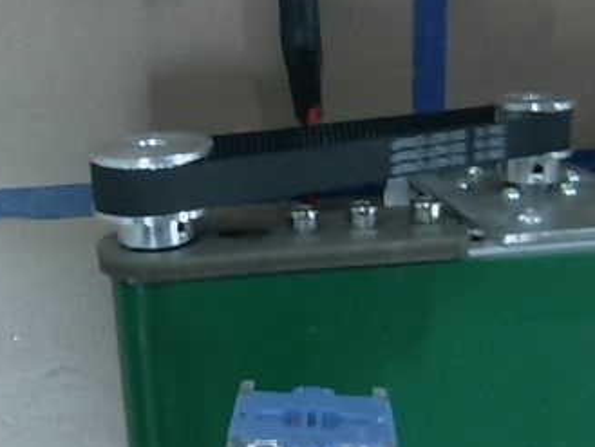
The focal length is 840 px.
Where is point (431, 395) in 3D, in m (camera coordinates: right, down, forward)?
(0.032, 0.041, 0.201)

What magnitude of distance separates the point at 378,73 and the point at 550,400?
0.103 m

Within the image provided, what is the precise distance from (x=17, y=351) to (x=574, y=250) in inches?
6.48

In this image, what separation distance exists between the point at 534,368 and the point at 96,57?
0.142 m

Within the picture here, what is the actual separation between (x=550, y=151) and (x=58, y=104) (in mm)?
134

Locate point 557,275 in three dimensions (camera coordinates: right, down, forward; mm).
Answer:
(60, 12, 197)

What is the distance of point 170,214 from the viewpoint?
0.176 meters

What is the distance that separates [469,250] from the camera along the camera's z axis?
0.193 metres

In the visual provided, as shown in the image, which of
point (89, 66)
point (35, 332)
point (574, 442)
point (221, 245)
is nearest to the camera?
point (221, 245)

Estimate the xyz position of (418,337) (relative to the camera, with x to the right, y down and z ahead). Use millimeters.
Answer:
(28, 26, 196)

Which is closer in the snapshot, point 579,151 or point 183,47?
point 183,47

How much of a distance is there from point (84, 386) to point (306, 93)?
0.379 ft

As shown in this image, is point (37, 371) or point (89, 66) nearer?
point (89, 66)

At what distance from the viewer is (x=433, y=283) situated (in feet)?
0.629

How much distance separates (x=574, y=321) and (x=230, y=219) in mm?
84

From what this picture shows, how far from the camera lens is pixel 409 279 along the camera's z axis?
0.624 feet

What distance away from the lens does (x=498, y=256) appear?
0.193m

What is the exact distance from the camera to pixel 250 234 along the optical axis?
0.188 metres

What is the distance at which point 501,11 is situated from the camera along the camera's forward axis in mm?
250

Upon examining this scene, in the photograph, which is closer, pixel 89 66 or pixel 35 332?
pixel 89 66

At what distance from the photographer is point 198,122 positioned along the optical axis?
24.3 centimetres

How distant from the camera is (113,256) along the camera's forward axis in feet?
0.594

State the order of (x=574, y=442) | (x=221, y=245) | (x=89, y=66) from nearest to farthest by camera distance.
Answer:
1. (x=221, y=245)
2. (x=574, y=442)
3. (x=89, y=66)
